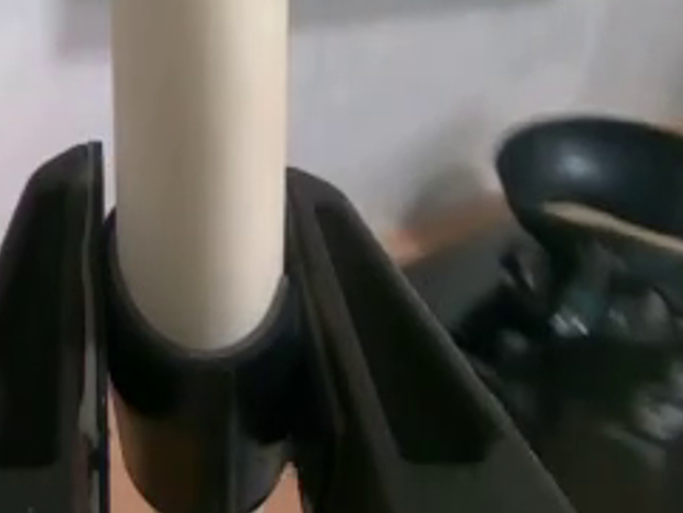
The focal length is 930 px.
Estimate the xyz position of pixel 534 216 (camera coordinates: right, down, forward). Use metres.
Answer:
(0.193, -0.043, 1.045)

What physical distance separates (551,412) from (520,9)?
56.1 cm

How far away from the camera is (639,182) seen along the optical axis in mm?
1185

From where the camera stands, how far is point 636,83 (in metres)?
1.624

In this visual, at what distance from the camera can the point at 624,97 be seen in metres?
1.615

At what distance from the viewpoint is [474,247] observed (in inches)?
45.88

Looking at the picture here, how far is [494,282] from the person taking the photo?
108.7 centimetres

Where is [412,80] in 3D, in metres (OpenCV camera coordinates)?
(0.075, -0.204, 1.111)

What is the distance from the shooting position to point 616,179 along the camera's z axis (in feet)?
3.902

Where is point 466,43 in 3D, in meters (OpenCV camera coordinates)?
(0.141, -0.255, 1.164)

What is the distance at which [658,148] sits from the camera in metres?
1.180

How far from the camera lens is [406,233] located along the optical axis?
1183 mm

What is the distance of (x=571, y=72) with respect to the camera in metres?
1.422
